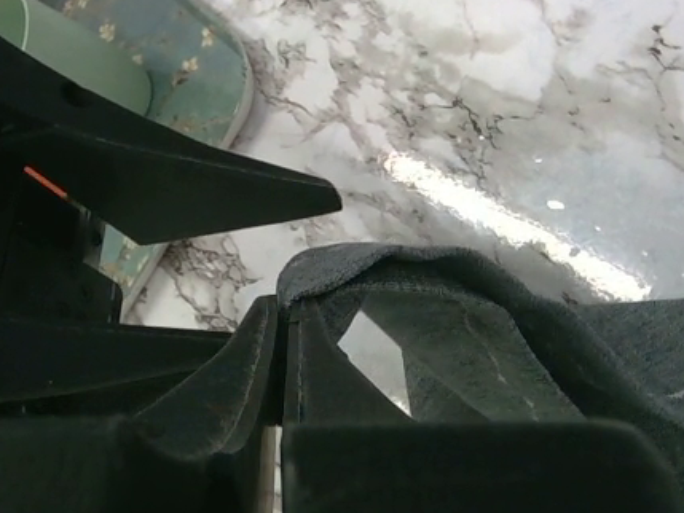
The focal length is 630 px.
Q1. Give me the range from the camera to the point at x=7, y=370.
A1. 5.1 inches

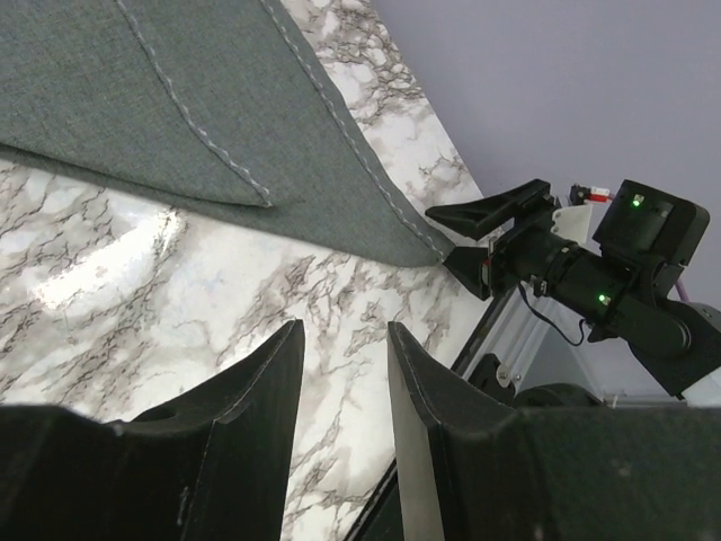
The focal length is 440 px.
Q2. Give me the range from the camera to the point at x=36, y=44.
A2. 11.2 inches

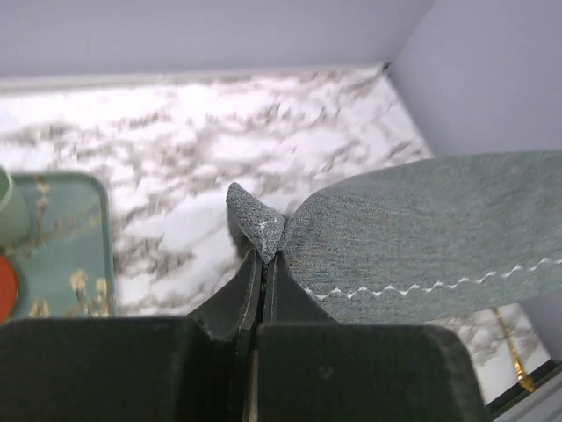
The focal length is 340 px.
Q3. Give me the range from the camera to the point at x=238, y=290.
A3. 3.9 inches

